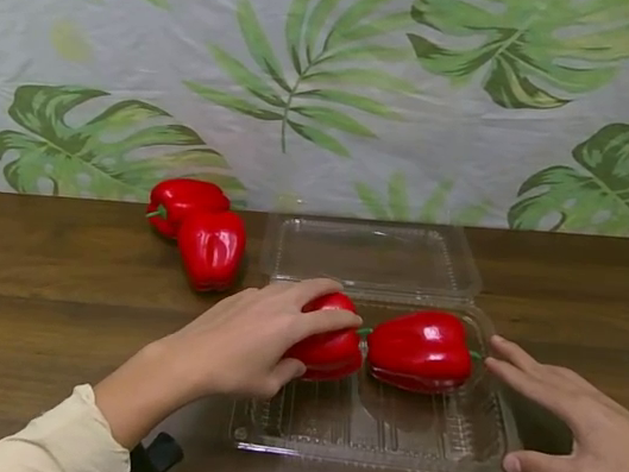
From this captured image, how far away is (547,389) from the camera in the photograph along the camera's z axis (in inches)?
18.92

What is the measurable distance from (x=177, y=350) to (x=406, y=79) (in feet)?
1.156

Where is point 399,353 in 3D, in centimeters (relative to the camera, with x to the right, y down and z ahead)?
(7.4, 11.4, 54.0)

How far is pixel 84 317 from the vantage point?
59.6cm

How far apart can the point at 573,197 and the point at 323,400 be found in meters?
0.391

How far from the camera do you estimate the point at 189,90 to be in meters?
0.578

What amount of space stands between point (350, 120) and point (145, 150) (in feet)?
0.795

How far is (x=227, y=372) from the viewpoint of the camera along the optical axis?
406mm

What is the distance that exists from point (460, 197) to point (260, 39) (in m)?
0.326

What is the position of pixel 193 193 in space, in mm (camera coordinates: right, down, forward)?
(-142, -56, 663)

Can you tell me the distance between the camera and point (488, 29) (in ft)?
1.696

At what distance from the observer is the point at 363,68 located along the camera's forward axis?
552 millimetres

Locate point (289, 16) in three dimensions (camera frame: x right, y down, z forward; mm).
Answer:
(-22, -225, 508)

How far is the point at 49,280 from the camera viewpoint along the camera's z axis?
2.048ft

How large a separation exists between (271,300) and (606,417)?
0.250 meters

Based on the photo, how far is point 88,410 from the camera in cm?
36.6

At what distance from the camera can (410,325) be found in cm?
55.4
